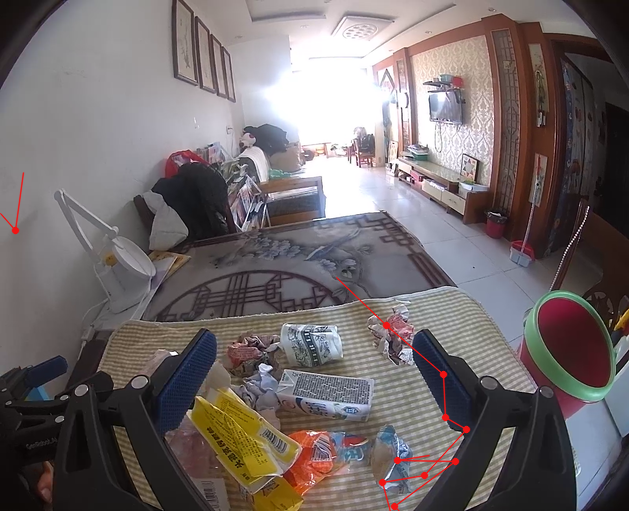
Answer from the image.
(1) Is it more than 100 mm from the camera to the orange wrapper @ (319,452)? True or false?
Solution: true
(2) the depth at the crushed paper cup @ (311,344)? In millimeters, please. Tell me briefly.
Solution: Looks like 330 mm.
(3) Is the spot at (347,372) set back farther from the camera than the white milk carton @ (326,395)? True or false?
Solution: true
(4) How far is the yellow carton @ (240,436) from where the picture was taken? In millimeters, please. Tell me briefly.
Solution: Roughly 172 mm.
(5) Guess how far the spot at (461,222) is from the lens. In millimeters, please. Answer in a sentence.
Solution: It's about 2286 mm away.
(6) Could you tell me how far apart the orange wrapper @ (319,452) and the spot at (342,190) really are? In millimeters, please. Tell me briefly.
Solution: approx 3527 mm
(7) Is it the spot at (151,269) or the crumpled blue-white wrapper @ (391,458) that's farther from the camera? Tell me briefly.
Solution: the spot at (151,269)
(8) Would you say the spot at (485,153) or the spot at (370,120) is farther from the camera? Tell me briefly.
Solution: The spot at (370,120).
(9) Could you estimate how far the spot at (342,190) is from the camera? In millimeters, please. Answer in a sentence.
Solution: I'd estimate 3441 mm.
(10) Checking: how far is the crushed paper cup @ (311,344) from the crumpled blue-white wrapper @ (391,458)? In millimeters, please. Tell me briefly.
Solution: ~193 mm
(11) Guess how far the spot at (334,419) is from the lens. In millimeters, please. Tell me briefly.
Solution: About 261 mm.
